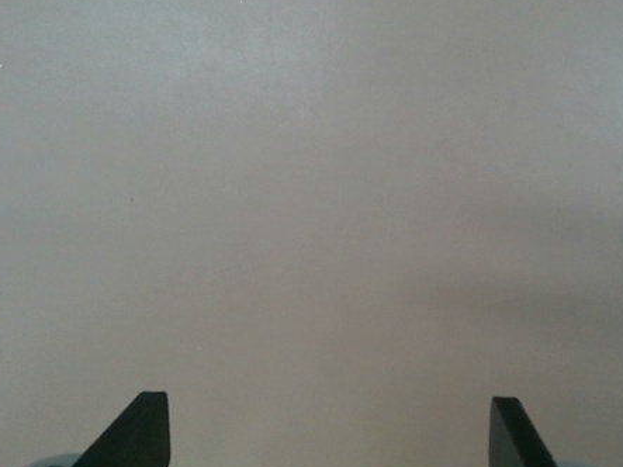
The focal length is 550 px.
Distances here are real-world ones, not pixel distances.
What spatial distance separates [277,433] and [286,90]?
0.42 meters

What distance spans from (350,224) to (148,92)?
274 millimetres

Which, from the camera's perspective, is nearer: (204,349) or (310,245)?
(310,245)

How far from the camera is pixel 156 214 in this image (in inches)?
25.90

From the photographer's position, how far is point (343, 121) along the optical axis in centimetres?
60.7

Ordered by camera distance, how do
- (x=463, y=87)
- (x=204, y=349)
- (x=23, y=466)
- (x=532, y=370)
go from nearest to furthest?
(x=463, y=87)
(x=532, y=370)
(x=204, y=349)
(x=23, y=466)

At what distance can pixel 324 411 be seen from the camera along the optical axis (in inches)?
26.59

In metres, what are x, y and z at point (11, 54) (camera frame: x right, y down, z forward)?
(-0.338, -0.204, 0.646)

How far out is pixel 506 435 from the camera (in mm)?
128

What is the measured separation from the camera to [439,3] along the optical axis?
22.42 inches

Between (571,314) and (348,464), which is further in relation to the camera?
(348,464)

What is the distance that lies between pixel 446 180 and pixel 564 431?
339 mm

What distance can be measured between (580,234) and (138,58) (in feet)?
1.76

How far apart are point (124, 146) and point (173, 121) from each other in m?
0.07

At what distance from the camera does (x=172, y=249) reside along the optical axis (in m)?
0.66

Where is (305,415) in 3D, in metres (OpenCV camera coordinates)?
(-0.006, 0.225, 0.680)

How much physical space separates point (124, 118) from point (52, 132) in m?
0.09

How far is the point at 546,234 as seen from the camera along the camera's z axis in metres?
0.60

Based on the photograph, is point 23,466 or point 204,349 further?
point 23,466

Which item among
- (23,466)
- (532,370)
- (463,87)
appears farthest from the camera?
(23,466)

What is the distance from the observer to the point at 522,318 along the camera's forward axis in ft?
2.03

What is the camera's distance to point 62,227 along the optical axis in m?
0.68

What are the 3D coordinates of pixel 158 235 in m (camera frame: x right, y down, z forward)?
(-0.179, 0.002, 0.662)
